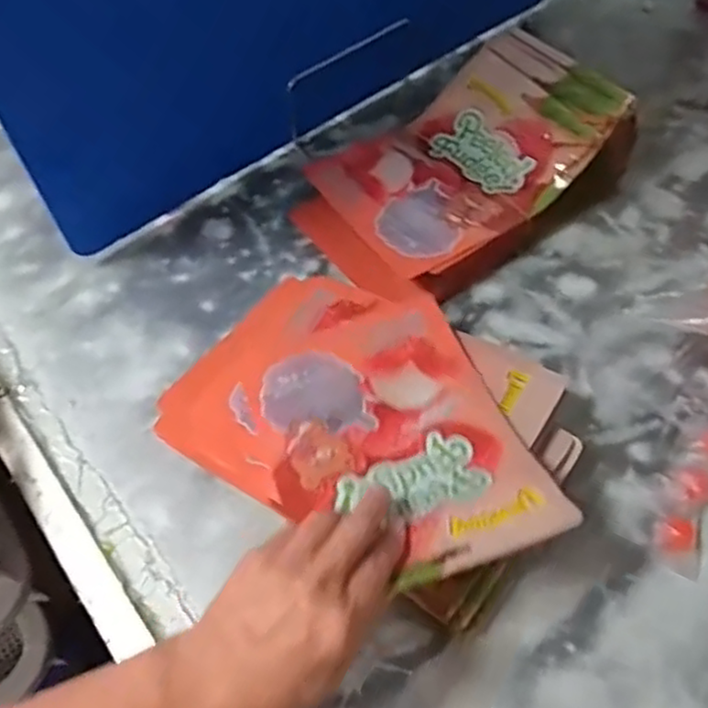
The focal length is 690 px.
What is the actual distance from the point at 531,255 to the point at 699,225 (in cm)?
15.2

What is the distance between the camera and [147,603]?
452 mm

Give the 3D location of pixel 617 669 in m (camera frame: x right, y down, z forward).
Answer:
(0.160, 0.191, 0.419)

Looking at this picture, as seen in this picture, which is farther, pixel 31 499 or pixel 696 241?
pixel 696 241

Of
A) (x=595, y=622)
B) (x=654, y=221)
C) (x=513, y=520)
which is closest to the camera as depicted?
(x=513, y=520)

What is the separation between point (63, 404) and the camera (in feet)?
1.76

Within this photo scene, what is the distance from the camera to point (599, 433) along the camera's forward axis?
1.651 ft

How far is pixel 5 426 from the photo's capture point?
530 mm

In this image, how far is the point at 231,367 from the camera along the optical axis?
0.52 metres

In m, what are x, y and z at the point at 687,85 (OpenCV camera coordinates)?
(0.346, -0.278, 0.713)

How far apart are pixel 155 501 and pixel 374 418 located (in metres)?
0.17

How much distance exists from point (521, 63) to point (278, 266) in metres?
0.28

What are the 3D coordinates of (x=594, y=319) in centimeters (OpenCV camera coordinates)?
(19.3, -2.8, 55.1)

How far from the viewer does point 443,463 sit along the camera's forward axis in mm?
447

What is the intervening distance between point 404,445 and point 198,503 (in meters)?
0.15

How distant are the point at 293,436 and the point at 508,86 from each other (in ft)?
1.22

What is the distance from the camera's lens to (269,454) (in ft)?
1.54

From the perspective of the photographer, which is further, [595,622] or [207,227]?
[207,227]

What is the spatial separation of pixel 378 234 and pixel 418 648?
0.31m

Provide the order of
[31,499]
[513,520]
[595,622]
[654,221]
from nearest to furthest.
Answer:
[513,520] < [595,622] < [31,499] < [654,221]

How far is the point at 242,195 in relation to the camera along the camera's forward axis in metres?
0.65

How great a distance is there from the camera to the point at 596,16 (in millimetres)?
790

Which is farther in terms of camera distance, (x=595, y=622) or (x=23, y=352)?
(x=23, y=352)
